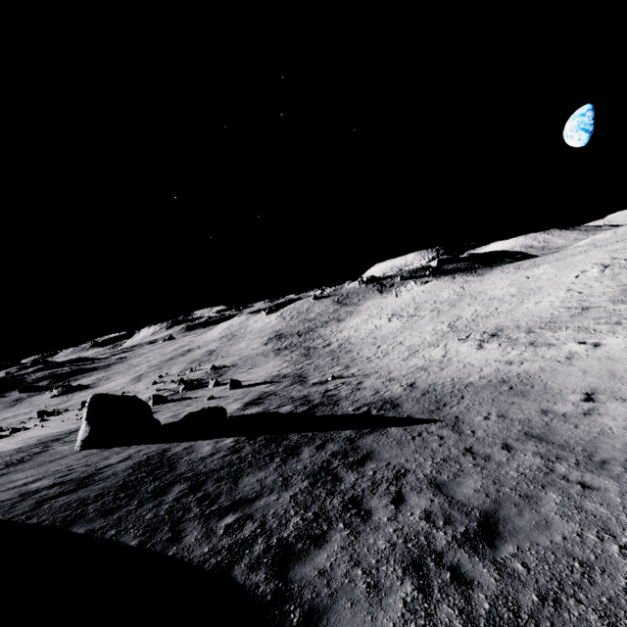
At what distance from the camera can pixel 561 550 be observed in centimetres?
541

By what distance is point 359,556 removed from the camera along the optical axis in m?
5.84

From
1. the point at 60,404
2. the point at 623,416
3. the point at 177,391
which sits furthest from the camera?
the point at 60,404

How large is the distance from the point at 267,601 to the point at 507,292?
151 ft

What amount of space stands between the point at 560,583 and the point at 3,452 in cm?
2624

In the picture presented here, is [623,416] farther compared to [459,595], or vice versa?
[623,416]

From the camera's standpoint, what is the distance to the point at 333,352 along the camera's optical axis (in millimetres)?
47031

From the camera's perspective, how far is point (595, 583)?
472 centimetres

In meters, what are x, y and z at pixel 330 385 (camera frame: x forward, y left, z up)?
(23.19, -1.27, -5.33)

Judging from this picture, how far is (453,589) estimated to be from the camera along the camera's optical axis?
4930 mm

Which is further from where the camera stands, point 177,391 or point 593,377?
point 177,391

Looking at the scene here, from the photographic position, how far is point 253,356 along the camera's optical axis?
63.0 meters

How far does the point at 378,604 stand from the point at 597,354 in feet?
56.9

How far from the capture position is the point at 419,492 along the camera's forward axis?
301 inches

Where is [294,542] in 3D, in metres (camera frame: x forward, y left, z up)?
(6.45, 0.39, -4.71)

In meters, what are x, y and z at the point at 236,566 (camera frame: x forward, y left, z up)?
(5.97, 1.47, -4.82)

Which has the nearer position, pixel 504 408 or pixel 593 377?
pixel 504 408

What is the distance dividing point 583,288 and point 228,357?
203 ft

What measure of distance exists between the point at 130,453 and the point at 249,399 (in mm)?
10632

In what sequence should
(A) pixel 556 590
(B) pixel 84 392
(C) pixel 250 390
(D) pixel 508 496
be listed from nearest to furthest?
1. (A) pixel 556 590
2. (D) pixel 508 496
3. (C) pixel 250 390
4. (B) pixel 84 392

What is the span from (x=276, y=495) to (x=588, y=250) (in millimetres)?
54571

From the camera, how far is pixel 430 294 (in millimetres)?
62438

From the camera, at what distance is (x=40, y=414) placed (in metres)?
55.4
